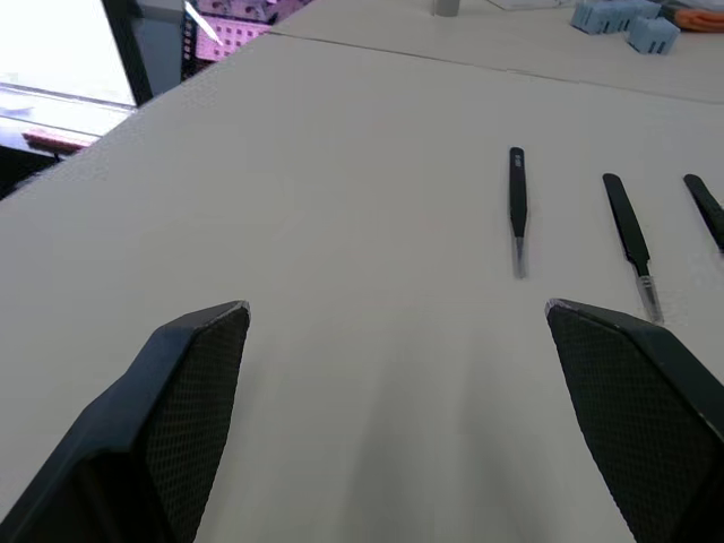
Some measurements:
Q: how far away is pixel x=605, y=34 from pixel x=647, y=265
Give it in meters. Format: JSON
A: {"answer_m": 0.356}
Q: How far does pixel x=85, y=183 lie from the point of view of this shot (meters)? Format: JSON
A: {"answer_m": 0.222}
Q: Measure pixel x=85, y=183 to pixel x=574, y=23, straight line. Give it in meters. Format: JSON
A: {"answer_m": 0.467}
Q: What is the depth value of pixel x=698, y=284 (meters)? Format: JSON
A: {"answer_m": 0.181}
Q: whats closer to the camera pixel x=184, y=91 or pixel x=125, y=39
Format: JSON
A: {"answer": "pixel x=184, y=91"}
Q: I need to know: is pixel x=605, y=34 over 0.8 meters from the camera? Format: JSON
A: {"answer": false}
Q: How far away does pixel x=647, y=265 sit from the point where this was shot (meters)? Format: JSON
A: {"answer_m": 0.188}
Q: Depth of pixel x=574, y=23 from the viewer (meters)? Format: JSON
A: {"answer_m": 0.444}
